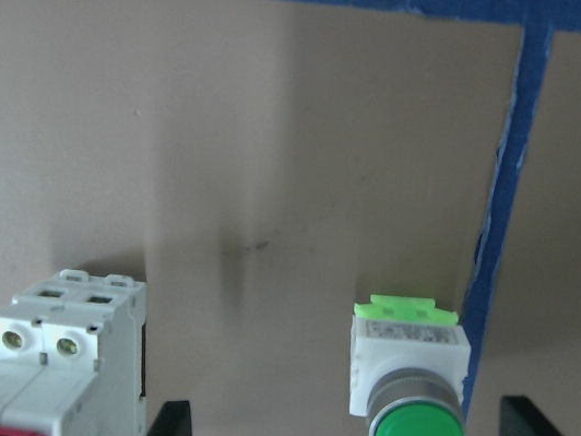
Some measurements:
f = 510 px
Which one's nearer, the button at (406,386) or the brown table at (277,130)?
Going with the button.

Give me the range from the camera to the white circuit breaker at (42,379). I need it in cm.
That's 15.5 centimeters.

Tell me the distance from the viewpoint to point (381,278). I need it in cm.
The depth is 18.8 centimeters.

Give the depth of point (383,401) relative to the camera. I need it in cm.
Around 14.0 centimeters.

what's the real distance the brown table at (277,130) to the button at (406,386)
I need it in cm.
About 9.3 centimeters, straight-line.

